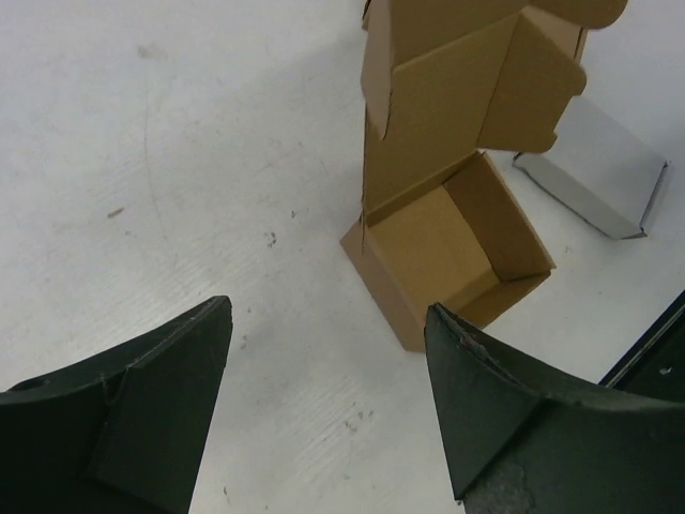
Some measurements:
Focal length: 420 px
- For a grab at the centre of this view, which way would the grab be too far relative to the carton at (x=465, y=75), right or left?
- left
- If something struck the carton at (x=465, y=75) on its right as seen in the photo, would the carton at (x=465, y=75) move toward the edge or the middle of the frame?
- the middle
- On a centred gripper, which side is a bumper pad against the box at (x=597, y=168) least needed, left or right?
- left
